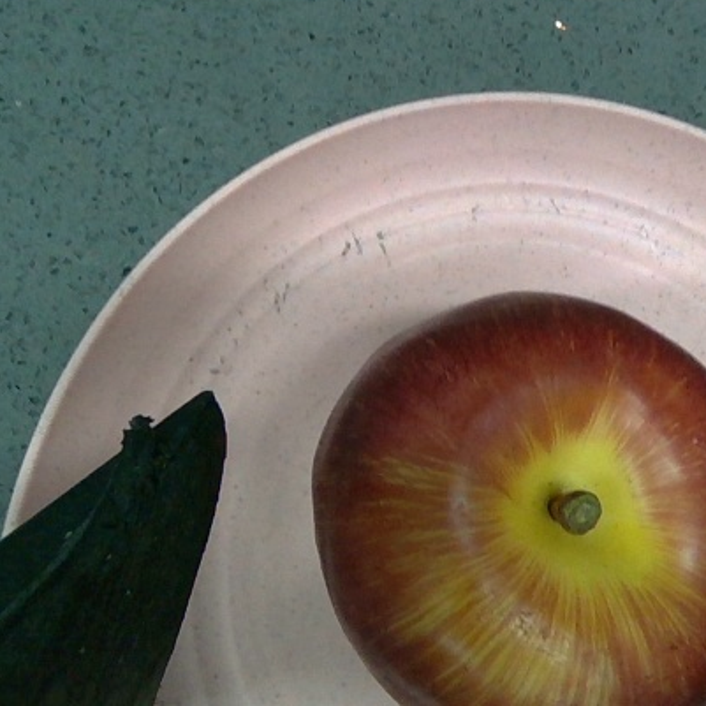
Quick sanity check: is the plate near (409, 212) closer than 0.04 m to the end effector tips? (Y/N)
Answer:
N.
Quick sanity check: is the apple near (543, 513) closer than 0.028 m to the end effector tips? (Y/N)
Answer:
Y.
